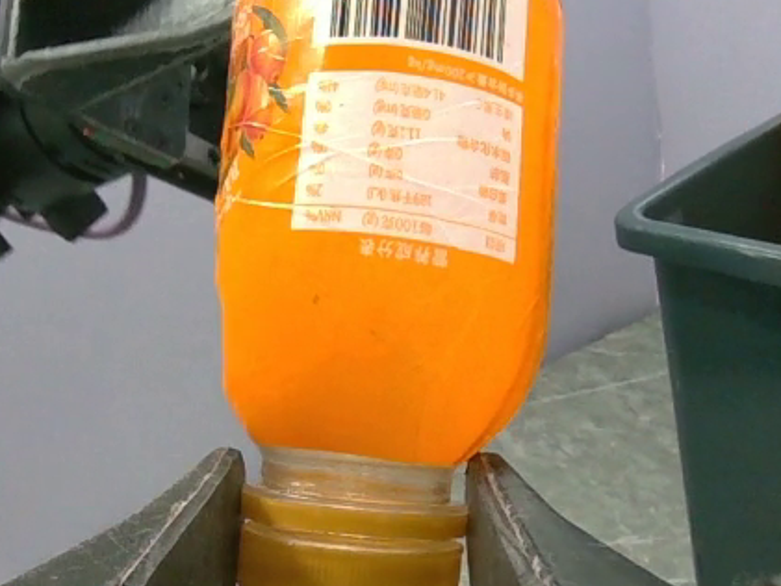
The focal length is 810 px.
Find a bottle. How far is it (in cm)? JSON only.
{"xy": [396, 56], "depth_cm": 12.7}
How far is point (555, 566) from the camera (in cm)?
8.9
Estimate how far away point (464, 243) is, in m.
0.131
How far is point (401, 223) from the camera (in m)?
0.128
